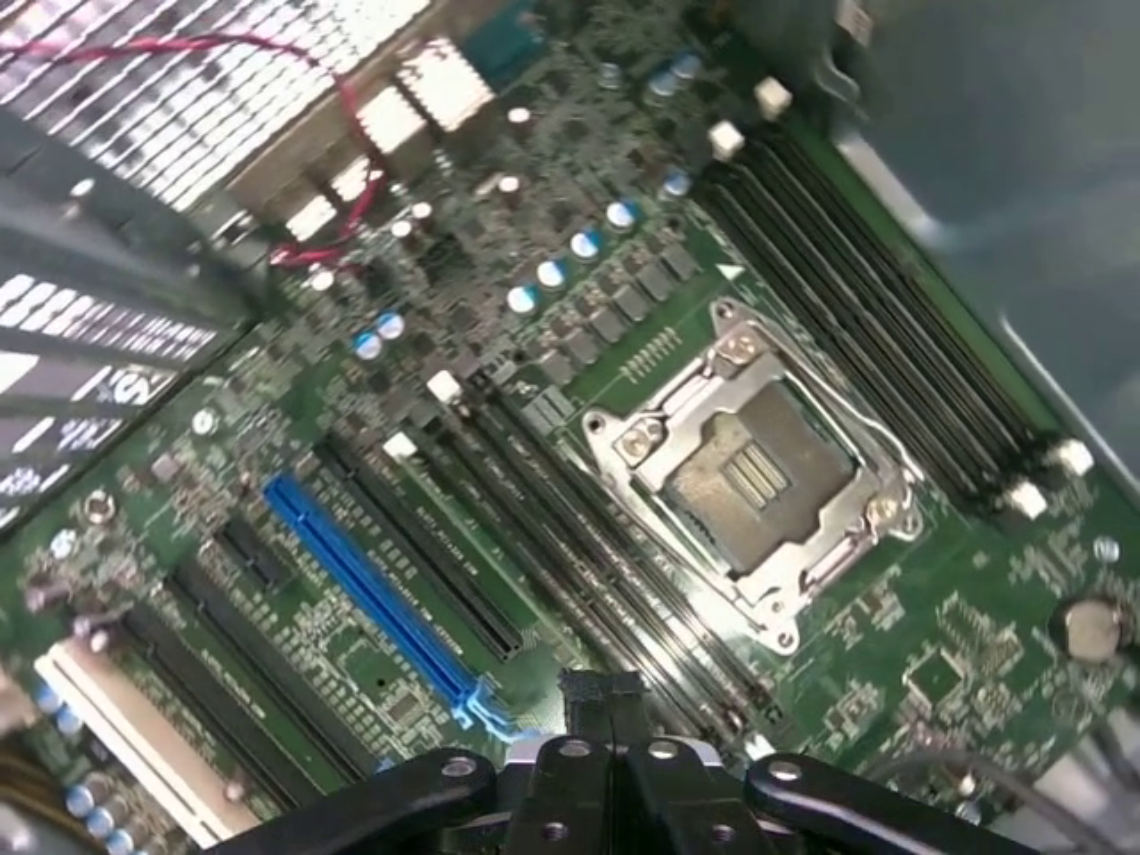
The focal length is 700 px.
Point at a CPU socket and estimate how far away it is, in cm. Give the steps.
Pixel: (745, 464)
Edge pixels: (668, 381), (850, 564)
Apparent span = √((850 - 668)² + (564 - 381)²) = 258 px
Real span ≈ 8.4 cm
Depth = focal length · real span / apparent span = 700 · 8.4 / 258 = 22.8 cm
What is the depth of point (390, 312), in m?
0.216
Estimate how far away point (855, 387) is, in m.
0.232
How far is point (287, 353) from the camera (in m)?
0.224
